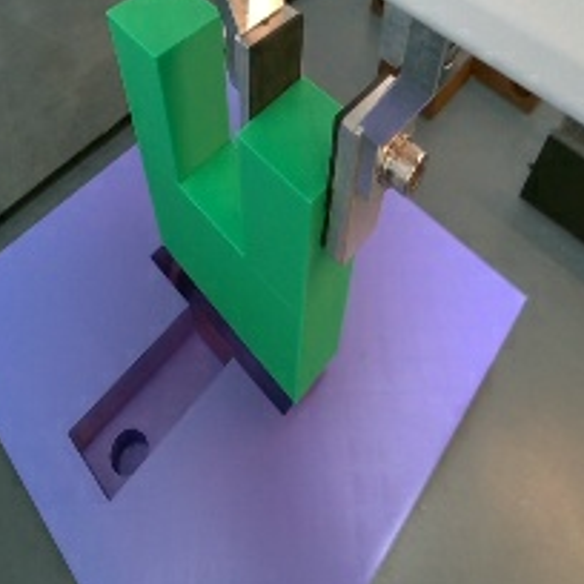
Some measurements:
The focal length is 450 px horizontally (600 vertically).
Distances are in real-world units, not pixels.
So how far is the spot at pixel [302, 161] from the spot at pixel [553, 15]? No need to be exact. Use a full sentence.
Measured in 3D, the distance from the spot at pixel [302, 161] to the spot at pixel [553, 15] is 8 cm.
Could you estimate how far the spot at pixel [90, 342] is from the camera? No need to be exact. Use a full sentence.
The camera's distance to the spot at pixel [90, 342] comes out to 23 cm.
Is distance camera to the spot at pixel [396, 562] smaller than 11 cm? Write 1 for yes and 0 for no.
0
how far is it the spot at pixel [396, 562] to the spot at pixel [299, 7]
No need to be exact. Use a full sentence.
Going straight from the spot at pixel [396, 562] to the spot at pixel [299, 7] covers 41 cm.
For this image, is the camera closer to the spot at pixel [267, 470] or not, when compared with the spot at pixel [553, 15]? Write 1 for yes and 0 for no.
0
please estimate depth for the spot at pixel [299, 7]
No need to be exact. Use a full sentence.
The spot at pixel [299, 7] appears at a camera distance of 47 cm.
